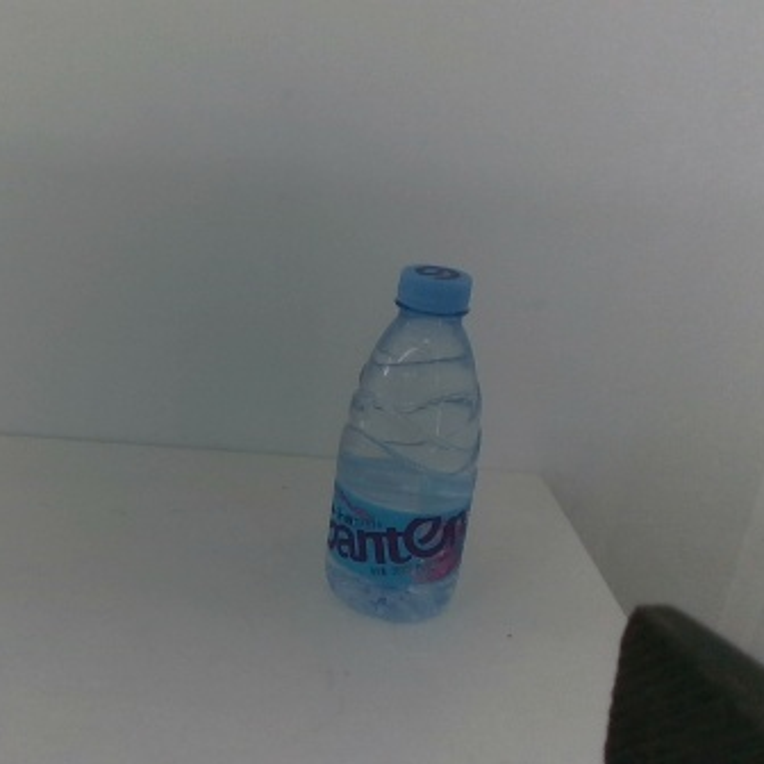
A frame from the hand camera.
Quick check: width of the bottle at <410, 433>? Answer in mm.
Something like 60 mm.
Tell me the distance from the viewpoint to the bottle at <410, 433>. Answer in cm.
Around 44.2 cm.
